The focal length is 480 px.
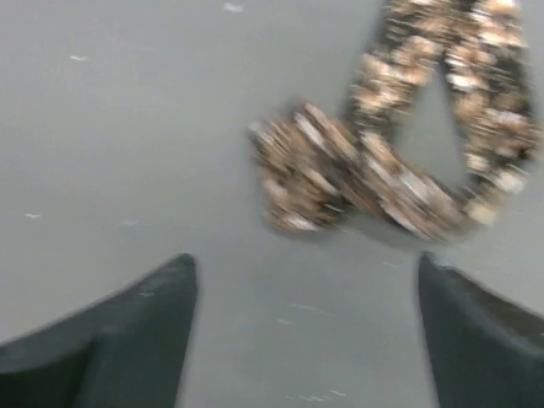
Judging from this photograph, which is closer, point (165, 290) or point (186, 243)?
point (165, 290)

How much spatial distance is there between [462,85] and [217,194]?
15.1cm

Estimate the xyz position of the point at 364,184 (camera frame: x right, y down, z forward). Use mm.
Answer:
(50, -10, 256)

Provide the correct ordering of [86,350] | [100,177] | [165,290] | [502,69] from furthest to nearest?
[100,177]
[502,69]
[165,290]
[86,350]

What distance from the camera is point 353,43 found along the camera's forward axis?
0.27m

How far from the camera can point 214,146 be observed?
0.29 metres

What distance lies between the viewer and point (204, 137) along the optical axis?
0.29m

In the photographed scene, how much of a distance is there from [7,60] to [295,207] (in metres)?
0.22

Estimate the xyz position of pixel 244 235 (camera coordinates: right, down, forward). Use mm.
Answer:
(-15, 18, 281)

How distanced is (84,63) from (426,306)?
27.2cm

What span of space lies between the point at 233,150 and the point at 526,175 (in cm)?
16.2

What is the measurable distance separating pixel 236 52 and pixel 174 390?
8.34 inches

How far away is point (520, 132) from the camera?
24.2 centimetres

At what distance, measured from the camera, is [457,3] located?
10.07 inches

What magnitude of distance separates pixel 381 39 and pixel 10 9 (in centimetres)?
24.9

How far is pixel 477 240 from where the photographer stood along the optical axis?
248mm

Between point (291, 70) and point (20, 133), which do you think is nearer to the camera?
point (291, 70)

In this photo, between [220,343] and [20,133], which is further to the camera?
[20,133]

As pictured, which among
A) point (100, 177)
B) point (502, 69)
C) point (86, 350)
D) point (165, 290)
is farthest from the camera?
point (100, 177)

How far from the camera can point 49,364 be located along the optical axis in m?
0.07

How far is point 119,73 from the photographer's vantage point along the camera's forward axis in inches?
12.11

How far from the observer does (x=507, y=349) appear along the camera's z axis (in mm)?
78

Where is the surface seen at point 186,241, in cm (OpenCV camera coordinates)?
(-5.1, 2.2, 29.0)
